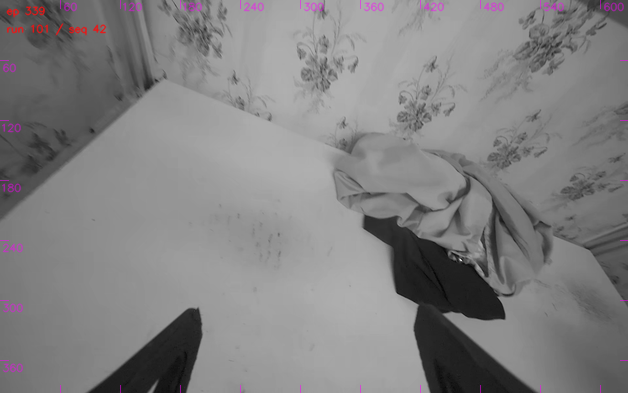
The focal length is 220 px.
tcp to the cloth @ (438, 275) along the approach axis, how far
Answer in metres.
Roughly 0.178 m.
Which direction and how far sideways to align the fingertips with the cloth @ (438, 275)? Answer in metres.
Maybe 0.194 m right.
